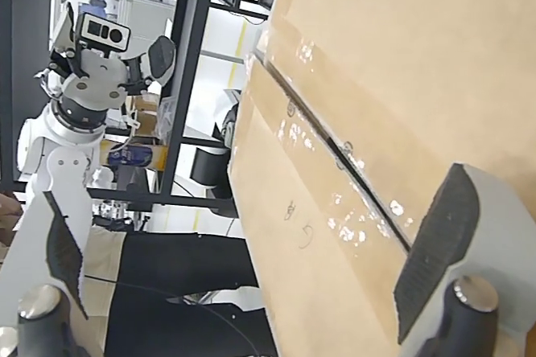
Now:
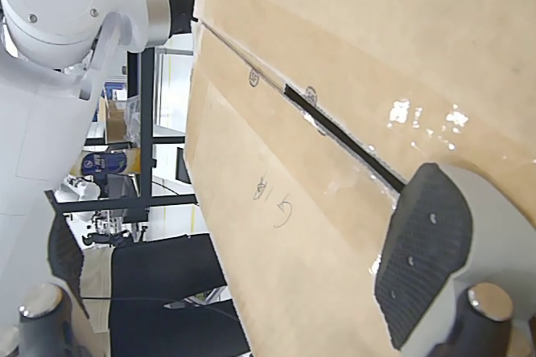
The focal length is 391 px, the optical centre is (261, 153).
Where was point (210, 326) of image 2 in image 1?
[206, 326]
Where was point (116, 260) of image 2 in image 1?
[127, 246]
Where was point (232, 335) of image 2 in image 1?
[229, 339]
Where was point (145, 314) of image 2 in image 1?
[146, 305]
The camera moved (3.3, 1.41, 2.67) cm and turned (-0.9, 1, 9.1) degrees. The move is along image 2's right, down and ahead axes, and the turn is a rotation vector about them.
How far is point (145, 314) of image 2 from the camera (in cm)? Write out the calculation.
In image 1: (146, 305)
Lens distortion: small
With the camera's turn undone = (146, 305) rotated by (0.9, -1, -9.1) degrees = (164, 315)
Disparity in x = 164 − 145 = 19 px
Pixels from centre = 164 − 261 = -97 px
Depth = (focal length × move right − pixels from centre × move ahead) ÷ disparity = (391 × 3.3 − (-97) × 2.67) ÷ 19 = (1290.3 − (-258.99)) ÷ 19 = 1549.29 ÷ 19 = 81.5 cm
